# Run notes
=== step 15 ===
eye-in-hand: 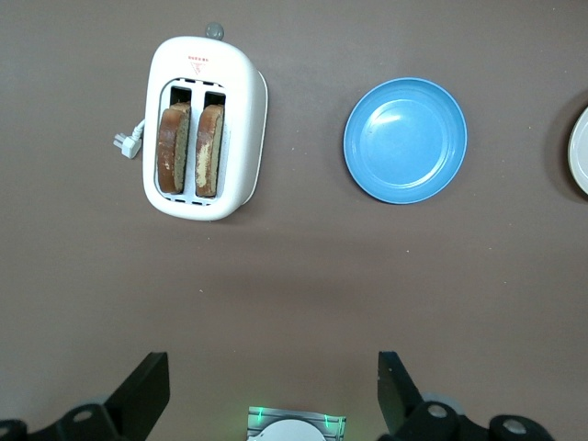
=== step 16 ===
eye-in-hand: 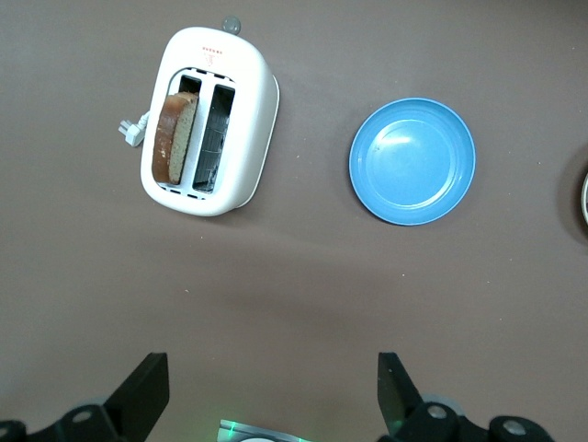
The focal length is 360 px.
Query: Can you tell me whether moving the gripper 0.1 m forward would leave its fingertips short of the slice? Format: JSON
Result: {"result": true}
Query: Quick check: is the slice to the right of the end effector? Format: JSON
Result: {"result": false}
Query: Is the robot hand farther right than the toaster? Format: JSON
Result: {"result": true}
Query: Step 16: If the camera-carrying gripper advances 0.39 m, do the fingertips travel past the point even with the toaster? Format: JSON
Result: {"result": true}
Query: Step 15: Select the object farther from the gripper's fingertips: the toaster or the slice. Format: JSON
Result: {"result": "toaster"}
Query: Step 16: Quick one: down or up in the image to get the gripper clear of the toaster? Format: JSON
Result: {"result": "down"}
